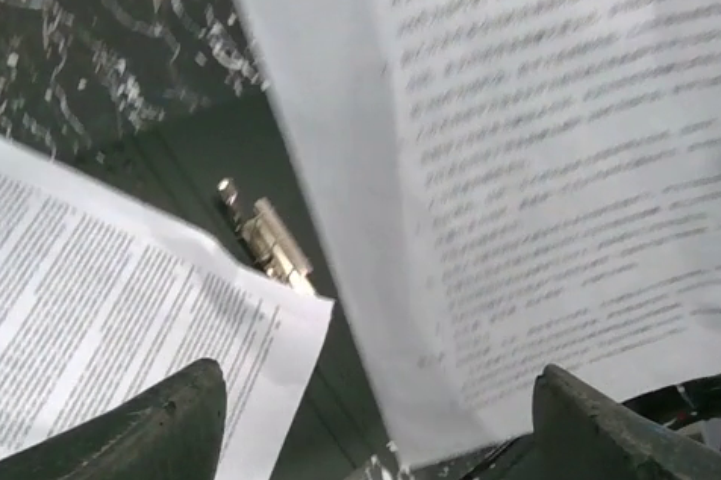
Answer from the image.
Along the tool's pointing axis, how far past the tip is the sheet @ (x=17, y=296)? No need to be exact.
Approx. 19 centimeters.
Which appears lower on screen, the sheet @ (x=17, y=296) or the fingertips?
The fingertips.
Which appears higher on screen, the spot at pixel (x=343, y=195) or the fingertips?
The spot at pixel (x=343, y=195).
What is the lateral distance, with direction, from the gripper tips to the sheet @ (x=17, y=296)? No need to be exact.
Left 24 centimeters.
